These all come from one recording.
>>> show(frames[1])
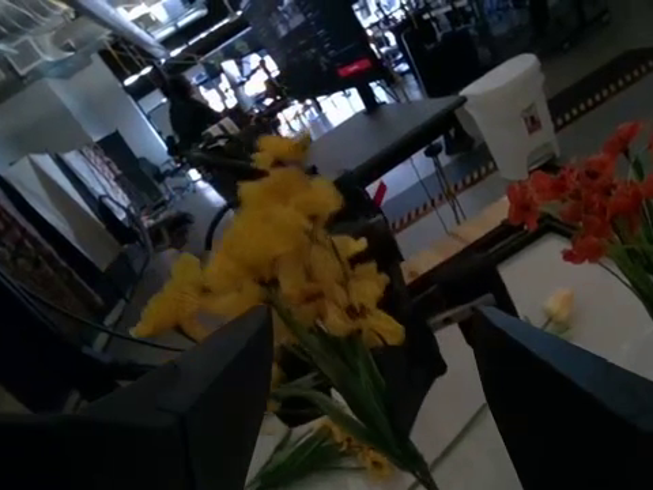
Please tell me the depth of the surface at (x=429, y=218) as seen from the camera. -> roughly 2.67 m
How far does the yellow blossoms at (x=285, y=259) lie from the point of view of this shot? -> roughly 0.17 m
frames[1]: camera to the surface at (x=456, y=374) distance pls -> roughly 0.59 m
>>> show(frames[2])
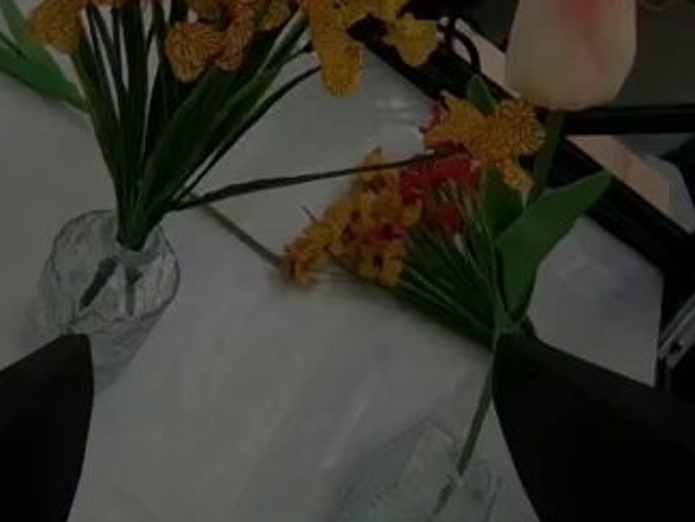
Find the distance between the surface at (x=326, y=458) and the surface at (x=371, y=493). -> roughly 0.05 m
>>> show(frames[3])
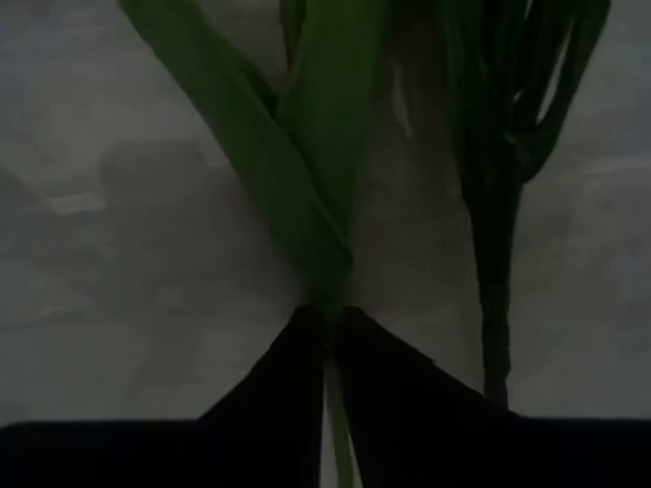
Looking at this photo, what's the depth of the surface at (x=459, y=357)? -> roughly 0.11 m
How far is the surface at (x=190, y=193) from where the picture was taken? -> roughly 0.10 m
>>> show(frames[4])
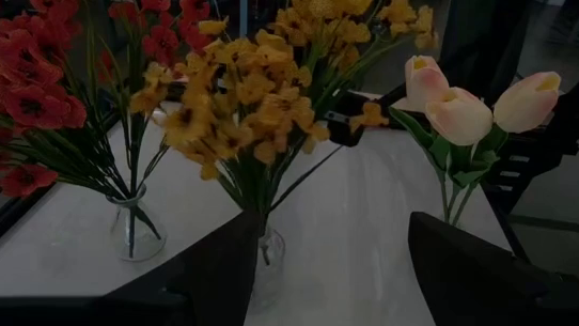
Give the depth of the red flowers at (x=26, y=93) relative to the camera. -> roughly 0.22 m
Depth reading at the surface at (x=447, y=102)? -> roughly 0.24 m
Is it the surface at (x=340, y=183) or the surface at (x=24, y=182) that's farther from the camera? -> the surface at (x=340, y=183)
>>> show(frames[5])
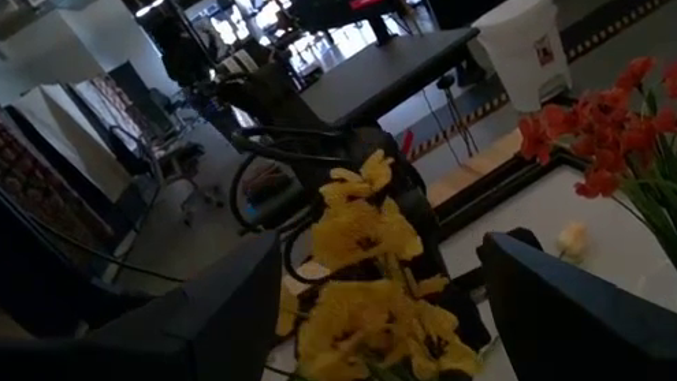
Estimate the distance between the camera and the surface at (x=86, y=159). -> roughly 4.00 m
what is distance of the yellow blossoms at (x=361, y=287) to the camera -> roughly 0.17 m
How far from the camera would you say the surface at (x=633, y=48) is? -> roughly 2.54 m
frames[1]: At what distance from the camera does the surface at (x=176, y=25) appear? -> roughly 4.88 m
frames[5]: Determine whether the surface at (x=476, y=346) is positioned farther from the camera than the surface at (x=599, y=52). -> no
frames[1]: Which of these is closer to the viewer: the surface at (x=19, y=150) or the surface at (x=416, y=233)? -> the surface at (x=416, y=233)
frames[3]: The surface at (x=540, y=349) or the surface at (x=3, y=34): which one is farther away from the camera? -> the surface at (x=540, y=349)
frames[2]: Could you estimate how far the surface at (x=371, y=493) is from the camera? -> roughly 0.37 m
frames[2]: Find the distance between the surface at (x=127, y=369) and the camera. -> roughly 0.38 m
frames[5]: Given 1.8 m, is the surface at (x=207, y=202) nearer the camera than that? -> no
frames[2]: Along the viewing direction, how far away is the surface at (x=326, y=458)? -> roughly 0.42 m
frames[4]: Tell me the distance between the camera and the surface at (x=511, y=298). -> roughly 0.06 m
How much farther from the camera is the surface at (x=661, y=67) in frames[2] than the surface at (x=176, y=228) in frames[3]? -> 3.14 m
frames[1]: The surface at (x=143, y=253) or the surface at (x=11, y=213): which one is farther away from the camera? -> the surface at (x=143, y=253)
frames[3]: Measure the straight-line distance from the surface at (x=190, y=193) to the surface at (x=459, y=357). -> roughly 0.08 m
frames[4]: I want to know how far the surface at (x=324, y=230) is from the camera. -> roughly 0.52 m
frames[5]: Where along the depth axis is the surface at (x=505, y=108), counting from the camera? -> roughly 2.72 m
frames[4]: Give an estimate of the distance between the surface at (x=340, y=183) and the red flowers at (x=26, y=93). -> roughly 0.48 m
